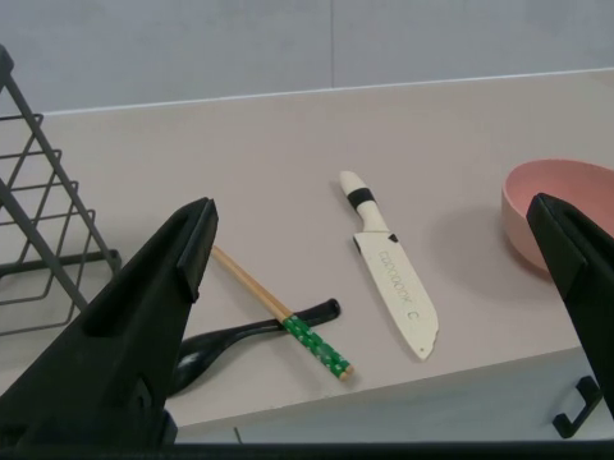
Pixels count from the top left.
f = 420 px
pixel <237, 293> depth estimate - 40.7 cm
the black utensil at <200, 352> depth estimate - 33.1 cm
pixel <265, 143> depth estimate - 64.2 cm
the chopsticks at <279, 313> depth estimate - 35.8 cm
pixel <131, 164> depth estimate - 61.7 cm
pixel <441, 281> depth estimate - 40.0 cm
